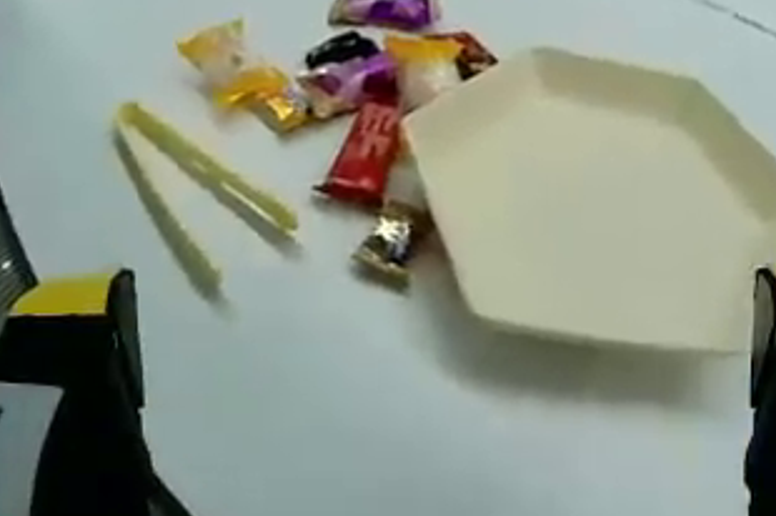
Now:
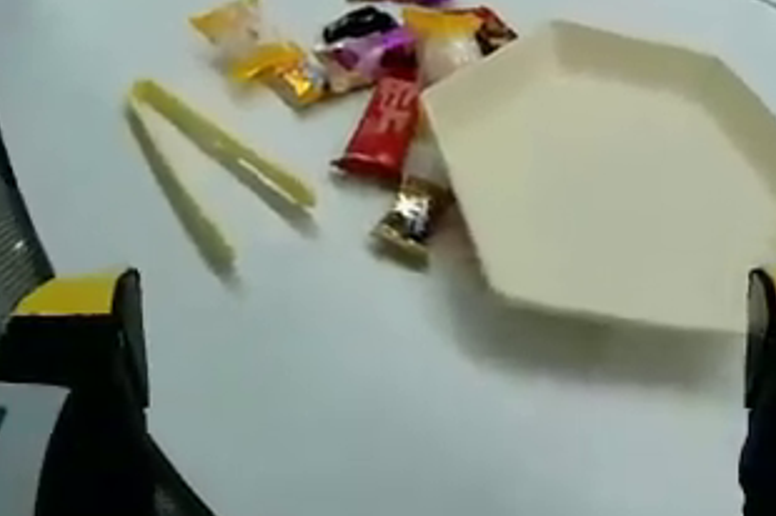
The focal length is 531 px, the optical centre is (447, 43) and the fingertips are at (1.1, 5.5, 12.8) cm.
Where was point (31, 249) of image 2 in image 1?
[19, 268]
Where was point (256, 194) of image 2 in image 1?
[240, 217]
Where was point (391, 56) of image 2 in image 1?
[373, 81]
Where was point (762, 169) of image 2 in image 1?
[740, 189]
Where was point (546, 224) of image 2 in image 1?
[527, 246]
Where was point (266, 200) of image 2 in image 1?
[250, 224]
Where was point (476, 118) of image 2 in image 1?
[456, 144]
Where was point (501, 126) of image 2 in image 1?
[482, 151]
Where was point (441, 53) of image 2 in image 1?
[422, 80]
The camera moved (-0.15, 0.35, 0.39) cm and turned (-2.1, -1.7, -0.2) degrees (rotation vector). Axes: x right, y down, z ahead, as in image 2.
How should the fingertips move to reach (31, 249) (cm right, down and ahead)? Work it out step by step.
In image 1: (19, 268)
Lens distortion: too large to triangulate
Estimated depth ≈ 19.0 cm
Right of the camera ≈ -21.0 cm
Down from the camera ≈ 10.4 cm
From the fingertips = (right, down, depth) − fingertips = (-21.0, 10.4, 19.0) − (1.1, 5.5, 12.8) = (-22.1, 4.9, 6.2) cm
Would closing now pinch that exact spot? no
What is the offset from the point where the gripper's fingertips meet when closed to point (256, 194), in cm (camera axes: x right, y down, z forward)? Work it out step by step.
In image 1: (240, 217)
Lens distortion: too large to triangulate
Estimated depth ≈ 23.7 cm
Right of the camera ≈ -9.2 cm
Down from the camera ≈ 7.3 cm
From the fingertips = (right, down, depth) − fingertips = (-9.2, 7.3, 23.7) − (1.1, 5.5, 12.8) = (-10.3, 1.8, 10.9) cm
Would closing now pinch that exact spot? no
